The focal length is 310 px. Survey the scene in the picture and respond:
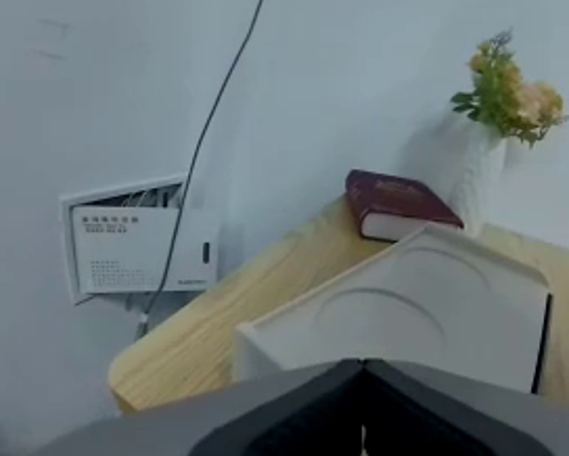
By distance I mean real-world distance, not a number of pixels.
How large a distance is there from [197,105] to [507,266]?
2.465 ft

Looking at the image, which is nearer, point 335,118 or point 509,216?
point 509,216

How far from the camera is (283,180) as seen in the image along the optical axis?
788 mm

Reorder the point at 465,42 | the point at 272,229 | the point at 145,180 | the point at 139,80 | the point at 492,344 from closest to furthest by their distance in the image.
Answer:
1. the point at 492,344
2. the point at 465,42
3. the point at 139,80
4. the point at 145,180
5. the point at 272,229

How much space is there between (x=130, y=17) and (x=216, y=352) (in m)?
0.612

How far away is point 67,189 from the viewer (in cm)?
55.4

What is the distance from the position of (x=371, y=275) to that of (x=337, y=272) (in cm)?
13.0

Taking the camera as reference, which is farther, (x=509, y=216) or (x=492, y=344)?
(x=509, y=216)

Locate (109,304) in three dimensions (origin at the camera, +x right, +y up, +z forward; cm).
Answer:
(-40.2, -17.4, 70.2)

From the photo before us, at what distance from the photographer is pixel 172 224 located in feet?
2.121

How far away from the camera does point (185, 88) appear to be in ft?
2.324

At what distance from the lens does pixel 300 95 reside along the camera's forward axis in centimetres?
70.7

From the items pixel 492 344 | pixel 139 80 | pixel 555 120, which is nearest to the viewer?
pixel 492 344

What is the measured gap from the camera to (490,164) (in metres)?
0.414

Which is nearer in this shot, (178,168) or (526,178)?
(526,178)

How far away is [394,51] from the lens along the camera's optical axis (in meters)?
0.578

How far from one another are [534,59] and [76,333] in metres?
1.102

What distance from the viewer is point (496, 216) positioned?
563mm

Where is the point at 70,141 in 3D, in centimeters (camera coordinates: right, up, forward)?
(-38.9, 14.7, 52.5)

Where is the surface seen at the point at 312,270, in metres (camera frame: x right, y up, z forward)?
(0.031, -0.049, 0.358)

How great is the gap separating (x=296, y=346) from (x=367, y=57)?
25.20 inches

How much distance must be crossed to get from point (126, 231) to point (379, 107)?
22.76 inches

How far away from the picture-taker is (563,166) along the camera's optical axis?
0.467 m
